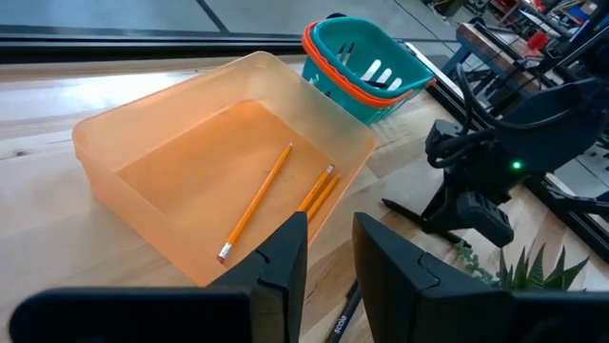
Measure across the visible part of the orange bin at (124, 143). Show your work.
True size ≈ 27.2 cm
Edges: (115, 214), (356, 119)
Apparent size = √((356 − 115)² + (214 − 119)²) = 259 px
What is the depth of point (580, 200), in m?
0.590
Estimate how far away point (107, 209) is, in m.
0.255
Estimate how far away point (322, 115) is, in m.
0.396
